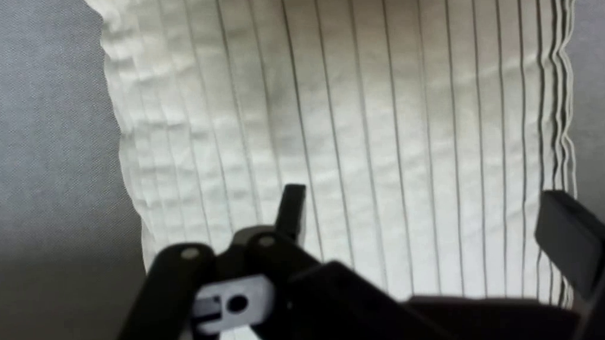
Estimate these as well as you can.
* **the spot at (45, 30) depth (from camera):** 300 millimeters
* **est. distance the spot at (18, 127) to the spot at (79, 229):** 82 millimeters
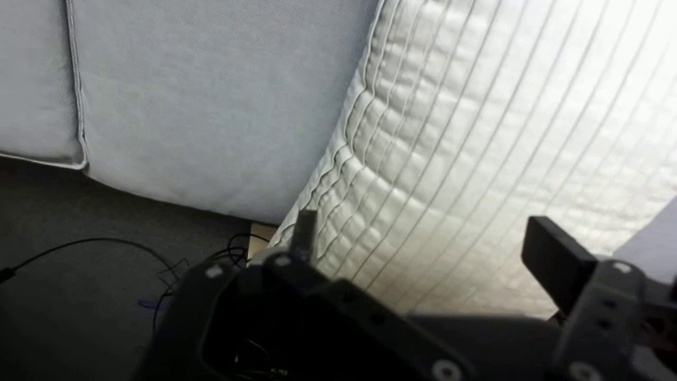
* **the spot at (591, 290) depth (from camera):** 97 millimeters
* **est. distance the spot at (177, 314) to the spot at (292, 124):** 299 millimeters
